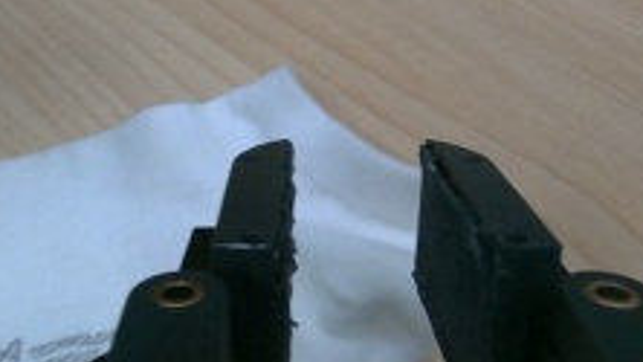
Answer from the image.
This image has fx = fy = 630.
Compute the depth of the point at (406, 62) in camera coordinates. Give it in centimetres.
19.0
Compute the depth of the point at (39, 198) in camera coordinates. Give it in centimetres.
17.2
Compute the depth of the point at (56, 56) in camera coordinates. Give it in centimetres.
20.1
Compute the depth of the point at (128, 18) in camera coordinates. Give it in centimetres.
20.8
Compute the depth of the point at (603, 33) in camera coordinates. Give it in centimetres.
19.1
Compute the depth of the point at (169, 154) in camera coordinates. Give it in centimetres.
17.5
